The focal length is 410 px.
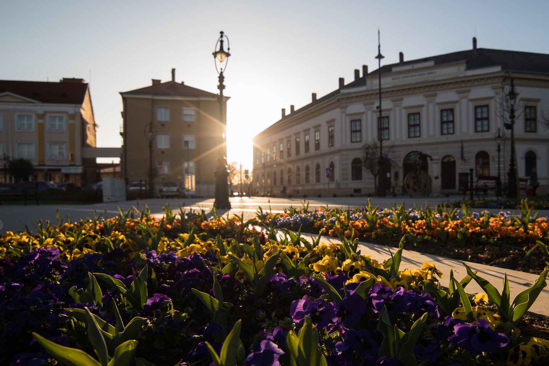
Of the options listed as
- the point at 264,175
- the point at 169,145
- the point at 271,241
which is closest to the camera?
the point at 271,241

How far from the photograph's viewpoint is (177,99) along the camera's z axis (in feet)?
149

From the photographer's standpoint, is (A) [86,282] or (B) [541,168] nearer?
(A) [86,282]

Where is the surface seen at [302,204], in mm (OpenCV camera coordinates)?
(1132, 870, 16281)

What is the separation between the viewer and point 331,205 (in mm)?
16027

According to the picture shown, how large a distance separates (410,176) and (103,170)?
1589 inches

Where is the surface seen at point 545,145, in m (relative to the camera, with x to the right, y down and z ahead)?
(23.06, -3.23, 33.16)

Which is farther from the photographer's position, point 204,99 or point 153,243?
point 204,99

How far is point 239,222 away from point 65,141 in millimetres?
47740

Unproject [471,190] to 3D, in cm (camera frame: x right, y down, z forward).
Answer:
(890, 36, 1787)

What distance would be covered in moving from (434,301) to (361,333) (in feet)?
1.79

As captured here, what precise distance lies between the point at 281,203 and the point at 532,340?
1832 centimetres

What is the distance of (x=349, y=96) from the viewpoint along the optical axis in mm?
39270

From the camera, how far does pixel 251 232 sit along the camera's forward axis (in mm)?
5171

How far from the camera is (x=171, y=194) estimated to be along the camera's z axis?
3156cm

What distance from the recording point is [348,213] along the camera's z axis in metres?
6.87

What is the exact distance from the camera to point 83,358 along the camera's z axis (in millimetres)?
1252

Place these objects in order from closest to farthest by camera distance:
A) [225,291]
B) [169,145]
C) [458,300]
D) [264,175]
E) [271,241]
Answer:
[458,300] → [225,291] → [271,241] → [169,145] → [264,175]

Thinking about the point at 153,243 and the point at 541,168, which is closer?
the point at 153,243

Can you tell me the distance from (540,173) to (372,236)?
114ft

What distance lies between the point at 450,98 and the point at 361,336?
1456 inches

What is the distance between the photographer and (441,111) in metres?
35.1

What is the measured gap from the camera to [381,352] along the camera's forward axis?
1.40m
